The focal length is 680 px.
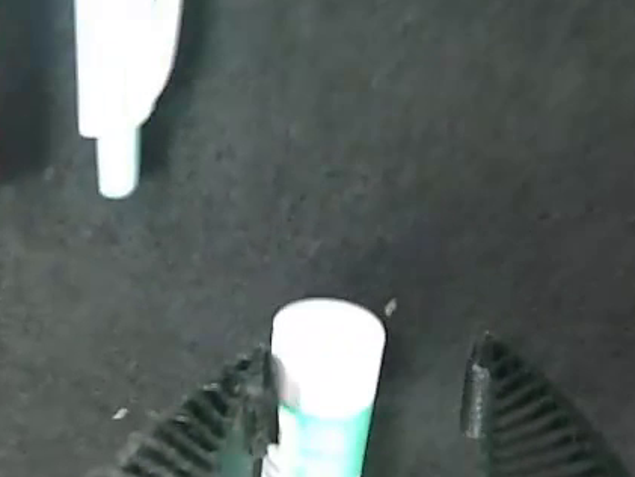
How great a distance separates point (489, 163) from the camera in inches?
4.70

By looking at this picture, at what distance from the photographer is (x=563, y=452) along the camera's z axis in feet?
0.314

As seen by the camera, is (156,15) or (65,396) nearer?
(156,15)

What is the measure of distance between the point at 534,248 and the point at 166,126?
0.069 m

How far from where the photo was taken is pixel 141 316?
134 millimetres

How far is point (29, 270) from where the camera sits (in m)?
0.132

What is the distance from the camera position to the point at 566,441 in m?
0.097

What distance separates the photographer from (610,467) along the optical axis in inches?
3.64

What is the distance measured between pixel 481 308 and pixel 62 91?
0.084m

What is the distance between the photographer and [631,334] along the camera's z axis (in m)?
0.131

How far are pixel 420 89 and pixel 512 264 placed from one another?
0.121ft

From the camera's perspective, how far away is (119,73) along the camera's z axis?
4.23 inches

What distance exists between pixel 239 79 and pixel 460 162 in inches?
1.59

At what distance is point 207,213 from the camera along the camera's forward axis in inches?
4.94

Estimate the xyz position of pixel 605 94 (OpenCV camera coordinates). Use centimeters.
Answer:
(4.8, -2.4, 11.4)

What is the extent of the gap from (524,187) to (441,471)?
2.56 inches

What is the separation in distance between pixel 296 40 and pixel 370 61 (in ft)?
0.041

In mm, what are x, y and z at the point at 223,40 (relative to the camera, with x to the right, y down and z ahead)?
(-15, -32, 114)

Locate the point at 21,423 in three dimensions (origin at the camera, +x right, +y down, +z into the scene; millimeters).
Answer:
(-63, 39, 145)
